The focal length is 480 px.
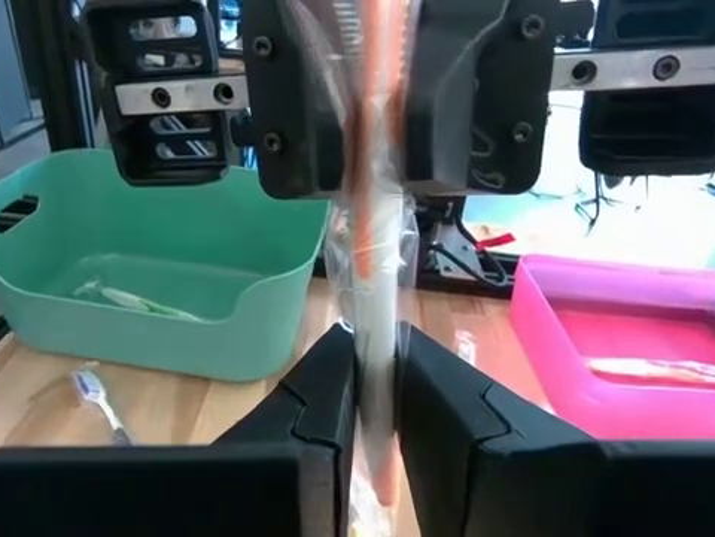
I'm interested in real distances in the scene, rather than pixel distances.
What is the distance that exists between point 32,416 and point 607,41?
40.5cm

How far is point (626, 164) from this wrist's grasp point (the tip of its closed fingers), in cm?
9.3

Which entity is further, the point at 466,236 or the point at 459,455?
the point at 466,236

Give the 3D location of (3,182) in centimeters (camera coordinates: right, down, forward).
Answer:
(-29.5, -7.1, 38.8)

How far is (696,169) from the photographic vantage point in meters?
0.141

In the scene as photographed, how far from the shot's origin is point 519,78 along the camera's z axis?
119 millimetres

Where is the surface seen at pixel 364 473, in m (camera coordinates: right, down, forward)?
(0.001, 0.043, 0.102)

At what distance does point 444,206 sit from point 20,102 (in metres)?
3.382

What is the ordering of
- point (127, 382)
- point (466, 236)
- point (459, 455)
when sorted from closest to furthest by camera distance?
1. point (459, 455)
2. point (127, 382)
3. point (466, 236)

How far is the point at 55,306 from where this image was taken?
1.138ft

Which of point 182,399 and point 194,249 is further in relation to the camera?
point 194,249

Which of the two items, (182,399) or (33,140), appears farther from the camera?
(33,140)

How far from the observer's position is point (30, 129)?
296.9cm

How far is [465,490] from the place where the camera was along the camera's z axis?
0.213ft

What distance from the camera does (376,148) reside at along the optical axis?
0.262 ft

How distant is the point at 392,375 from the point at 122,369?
36.4cm

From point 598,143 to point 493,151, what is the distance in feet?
0.136

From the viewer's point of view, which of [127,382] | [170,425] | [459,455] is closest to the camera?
[459,455]

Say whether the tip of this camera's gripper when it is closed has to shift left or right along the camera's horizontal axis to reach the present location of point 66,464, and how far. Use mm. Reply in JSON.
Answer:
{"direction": "left", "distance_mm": 26}

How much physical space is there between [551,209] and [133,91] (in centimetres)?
300.6

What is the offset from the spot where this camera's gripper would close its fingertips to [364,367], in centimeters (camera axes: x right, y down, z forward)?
(-0.4, 0.1, -1.9)

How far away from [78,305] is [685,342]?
1.900ft

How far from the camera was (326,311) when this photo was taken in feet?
1.624

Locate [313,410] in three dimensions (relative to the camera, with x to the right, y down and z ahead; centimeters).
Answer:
(-0.6, 2.0, 6.7)

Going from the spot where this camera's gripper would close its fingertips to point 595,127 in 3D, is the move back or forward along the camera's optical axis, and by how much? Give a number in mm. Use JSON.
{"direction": "forward", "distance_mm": 36}

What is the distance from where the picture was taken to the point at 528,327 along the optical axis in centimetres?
47.3

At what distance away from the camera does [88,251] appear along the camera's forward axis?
0.492m
